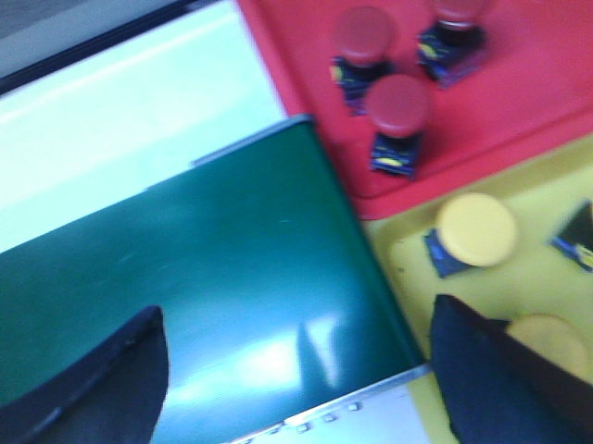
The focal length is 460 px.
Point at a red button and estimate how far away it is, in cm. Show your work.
Pixel: (365, 30)
Edges: (336, 24), (389, 45)
Span in the image = √((389 - 336)² + (45 - 24)²) = 57 px
Real span ≈ 3.5 cm
Depth = focal length · real span / span in the image = 460 · 3.5 / 57 = 28.2 cm
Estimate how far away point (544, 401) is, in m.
0.07
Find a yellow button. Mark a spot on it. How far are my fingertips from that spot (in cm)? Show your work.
Where the fingertips would meet: at (305, 336), depth ≈ 11.7 cm
Yellow button: at (476, 227), depth ≈ 23.3 cm
Forward = object depth - fingertip depth = 23.3 - 11.7 = 11.6 cm
Right of the fingertips ≈ 9.0 cm
Down from the fingertips ≈ -2.4 cm
Distance = √(forward² + right² + down²) = √(11.6² + 9.0² + (-2.4)²) = 14.9 cm
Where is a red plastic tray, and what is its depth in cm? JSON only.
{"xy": [525, 105], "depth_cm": 32.5}
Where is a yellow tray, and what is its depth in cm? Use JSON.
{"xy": [544, 189], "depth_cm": 30.9}
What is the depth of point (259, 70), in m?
0.37
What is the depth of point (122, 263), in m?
0.27
